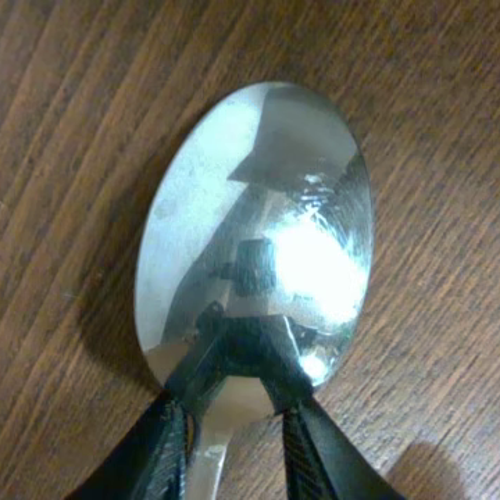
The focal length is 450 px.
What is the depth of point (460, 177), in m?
0.09
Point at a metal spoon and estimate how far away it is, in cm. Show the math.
Pixel: (257, 240)
Edge pixels: (236, 92), (236, 428)
Size in the image = 428 - 92 = 336 px
Physical size ~ 6.4 cm
Distance = focal length * physical size / size in the image = 450 * 6.4 / 336 = 8.6 cm
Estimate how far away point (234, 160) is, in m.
0.08
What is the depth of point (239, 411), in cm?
8.6
